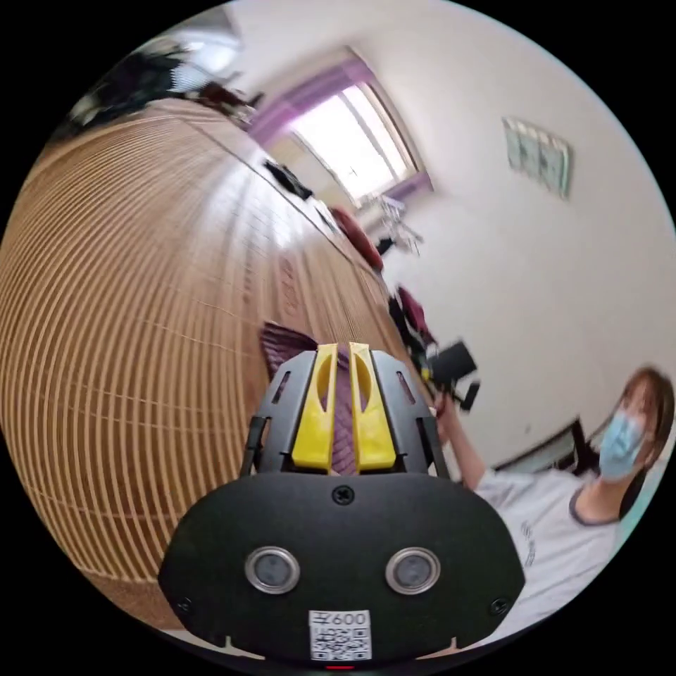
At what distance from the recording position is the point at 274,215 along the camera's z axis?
302 mm

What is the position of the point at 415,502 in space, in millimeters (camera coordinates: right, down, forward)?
(20, 44, 43)

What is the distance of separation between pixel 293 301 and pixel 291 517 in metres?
0.207

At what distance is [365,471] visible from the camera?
2.44 inches

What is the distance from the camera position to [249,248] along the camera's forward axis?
0.191 meters

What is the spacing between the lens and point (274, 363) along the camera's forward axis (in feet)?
0.484

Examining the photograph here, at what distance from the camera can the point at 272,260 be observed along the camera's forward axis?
0.726 ft

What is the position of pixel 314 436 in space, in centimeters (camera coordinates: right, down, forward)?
(-1.1, 3.5, 7.0)

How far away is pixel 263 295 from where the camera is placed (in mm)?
176

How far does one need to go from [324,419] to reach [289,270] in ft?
0.734

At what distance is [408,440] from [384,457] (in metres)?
0.012

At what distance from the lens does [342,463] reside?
0.470 feet

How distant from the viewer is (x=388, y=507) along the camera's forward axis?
0.042 m

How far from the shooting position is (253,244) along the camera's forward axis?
0.200 metres

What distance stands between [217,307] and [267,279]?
0.083 m

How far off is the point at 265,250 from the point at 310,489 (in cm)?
24.8

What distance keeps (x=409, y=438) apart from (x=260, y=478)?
0.054 metres

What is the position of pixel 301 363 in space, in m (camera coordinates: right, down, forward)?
(-0.022, 0.010, 0.104)
